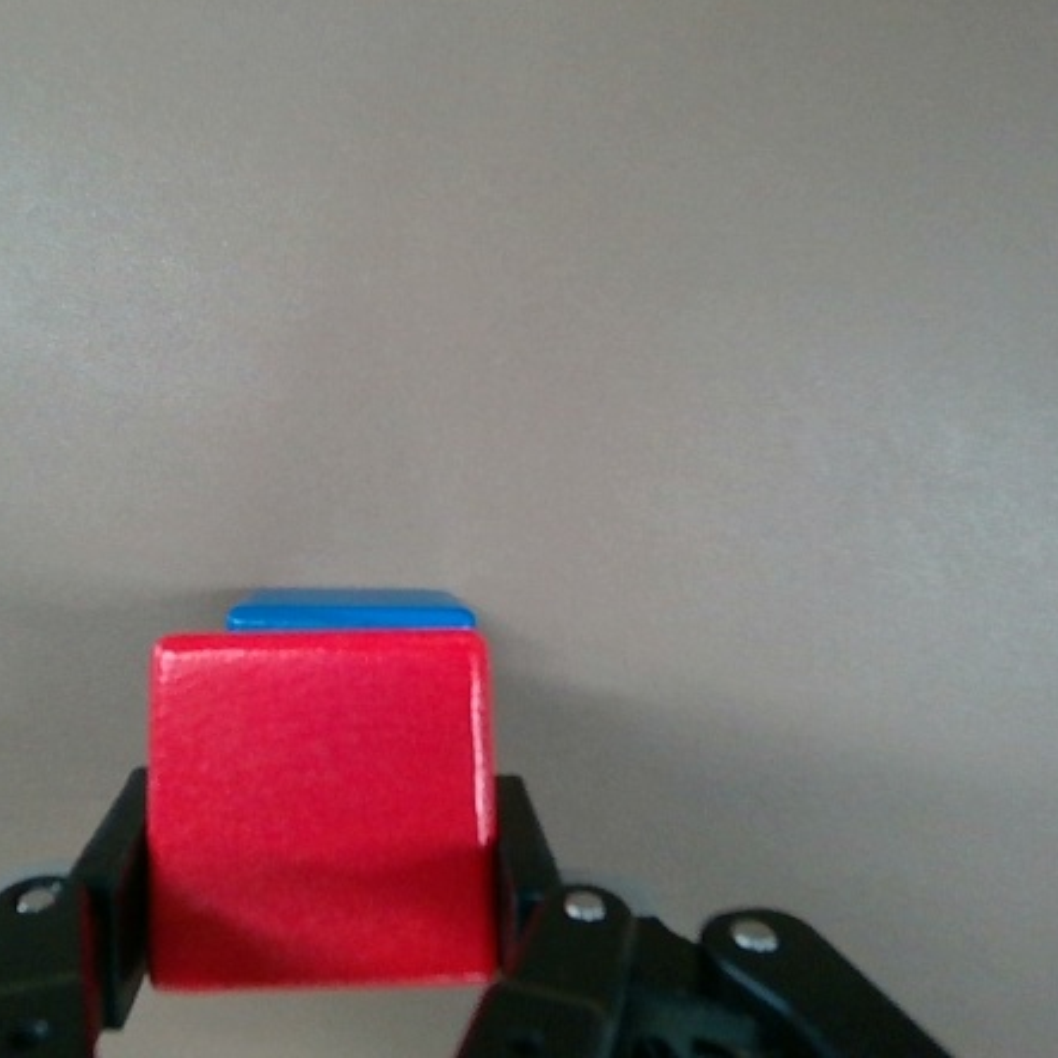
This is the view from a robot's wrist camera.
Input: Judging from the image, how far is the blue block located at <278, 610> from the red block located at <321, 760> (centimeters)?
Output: 5.9 centimeters.
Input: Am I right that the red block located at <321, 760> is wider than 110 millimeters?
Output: No.
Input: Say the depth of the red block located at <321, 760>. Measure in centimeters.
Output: 14.2 centimeters.
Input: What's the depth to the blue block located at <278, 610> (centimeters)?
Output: 19.6 centimeters.
